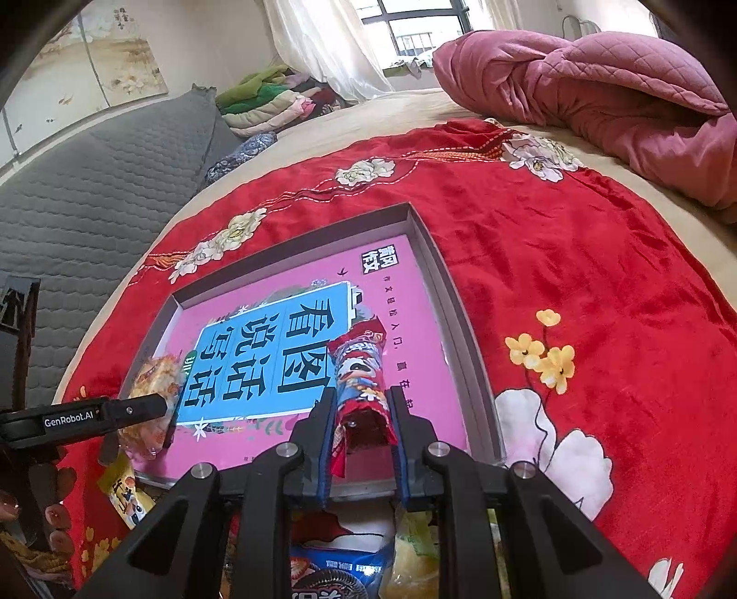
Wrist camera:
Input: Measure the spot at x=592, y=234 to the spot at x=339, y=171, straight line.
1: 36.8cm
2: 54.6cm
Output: 1
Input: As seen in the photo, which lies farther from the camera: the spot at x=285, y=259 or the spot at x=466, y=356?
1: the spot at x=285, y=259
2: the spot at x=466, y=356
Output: 1
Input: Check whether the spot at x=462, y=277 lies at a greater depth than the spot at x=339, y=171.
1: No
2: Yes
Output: 1
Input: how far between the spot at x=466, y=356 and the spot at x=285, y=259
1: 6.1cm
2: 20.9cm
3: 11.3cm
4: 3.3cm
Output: 2
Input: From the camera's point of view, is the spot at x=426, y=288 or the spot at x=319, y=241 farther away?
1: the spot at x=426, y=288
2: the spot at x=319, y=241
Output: 2
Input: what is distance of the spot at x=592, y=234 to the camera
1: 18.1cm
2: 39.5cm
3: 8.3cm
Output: 1
